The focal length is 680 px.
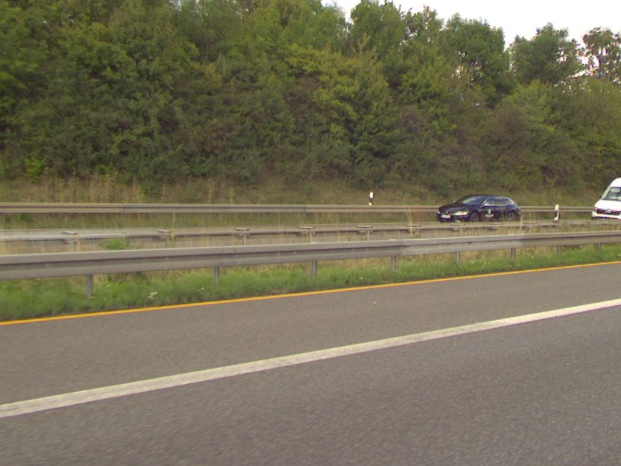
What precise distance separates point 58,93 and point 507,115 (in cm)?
2774

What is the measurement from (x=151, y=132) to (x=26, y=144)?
18.4 feet

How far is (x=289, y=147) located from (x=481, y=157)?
14822 millimetres

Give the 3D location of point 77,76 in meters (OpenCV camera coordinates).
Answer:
(-9.26, -6.01, 27.25)

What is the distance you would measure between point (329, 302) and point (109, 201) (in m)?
15.5

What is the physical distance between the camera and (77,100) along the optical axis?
2660 cm

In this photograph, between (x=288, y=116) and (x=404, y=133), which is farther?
(x=404, y=133)

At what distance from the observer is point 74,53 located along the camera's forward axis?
26721 millimetres

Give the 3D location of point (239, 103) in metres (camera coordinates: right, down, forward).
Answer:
(-3.31, -5.83, 31.91)

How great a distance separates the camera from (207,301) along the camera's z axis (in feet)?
32.0

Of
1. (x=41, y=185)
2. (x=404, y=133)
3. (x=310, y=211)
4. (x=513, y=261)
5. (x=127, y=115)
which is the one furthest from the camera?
(x=404, y=133)

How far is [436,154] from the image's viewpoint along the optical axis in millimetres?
38659

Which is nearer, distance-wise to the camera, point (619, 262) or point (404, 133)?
point (619, 262)

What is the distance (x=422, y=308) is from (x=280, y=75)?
25487 mm

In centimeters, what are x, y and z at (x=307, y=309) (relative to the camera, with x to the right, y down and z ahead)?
(-3, 97, 915)

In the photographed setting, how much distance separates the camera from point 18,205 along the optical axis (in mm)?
21641

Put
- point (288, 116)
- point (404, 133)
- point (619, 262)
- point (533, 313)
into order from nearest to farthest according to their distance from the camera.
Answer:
point (533, 313) → point (619, 262) → point (288, 116) → point (404, 133)

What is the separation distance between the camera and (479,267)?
560 inches

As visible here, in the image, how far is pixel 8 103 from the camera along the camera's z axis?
24.0 metres

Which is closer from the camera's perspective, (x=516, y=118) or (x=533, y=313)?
(x=533, y=313)

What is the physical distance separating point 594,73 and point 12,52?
48.8 meters

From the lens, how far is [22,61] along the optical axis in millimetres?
24932

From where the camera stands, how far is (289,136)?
3182cm
